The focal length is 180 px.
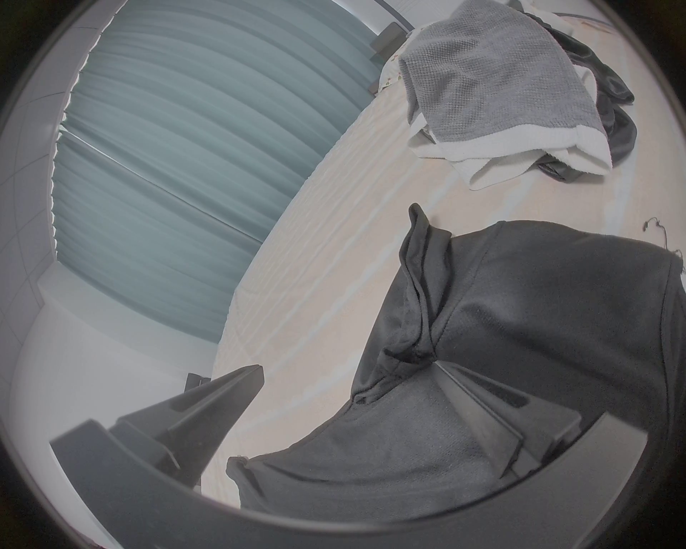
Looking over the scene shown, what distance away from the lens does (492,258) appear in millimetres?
99

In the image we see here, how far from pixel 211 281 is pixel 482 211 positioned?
1858 millimetres

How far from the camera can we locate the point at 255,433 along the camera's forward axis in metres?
0.245

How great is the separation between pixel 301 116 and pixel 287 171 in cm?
37.0

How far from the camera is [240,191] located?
1.099m

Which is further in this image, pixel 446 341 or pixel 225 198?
pixel 225 198

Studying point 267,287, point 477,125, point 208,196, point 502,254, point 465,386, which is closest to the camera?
point 465,386

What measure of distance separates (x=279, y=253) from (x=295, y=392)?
47.0cm

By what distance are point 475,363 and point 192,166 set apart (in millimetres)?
1530

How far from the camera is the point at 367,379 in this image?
0.125 meters

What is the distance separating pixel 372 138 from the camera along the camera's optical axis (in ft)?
1.389

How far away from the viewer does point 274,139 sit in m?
0.966

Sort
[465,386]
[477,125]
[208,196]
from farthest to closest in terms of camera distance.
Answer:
[208,196], [477,125], [465,386]

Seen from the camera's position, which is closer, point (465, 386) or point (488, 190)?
point (465, 386)

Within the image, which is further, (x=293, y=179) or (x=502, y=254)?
(x=293, y=179)

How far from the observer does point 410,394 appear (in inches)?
4.10

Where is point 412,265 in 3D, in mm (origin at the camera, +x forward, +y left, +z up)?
(133, -52, 7)

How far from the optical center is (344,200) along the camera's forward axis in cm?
36.7

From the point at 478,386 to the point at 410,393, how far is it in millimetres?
61

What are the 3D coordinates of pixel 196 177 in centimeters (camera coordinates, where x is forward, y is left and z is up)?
(94.0, 96.9, 64.9)

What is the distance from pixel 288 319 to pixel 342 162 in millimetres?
488

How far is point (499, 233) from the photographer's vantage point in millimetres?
98

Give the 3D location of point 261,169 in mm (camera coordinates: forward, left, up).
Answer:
(1059, 532, 698)
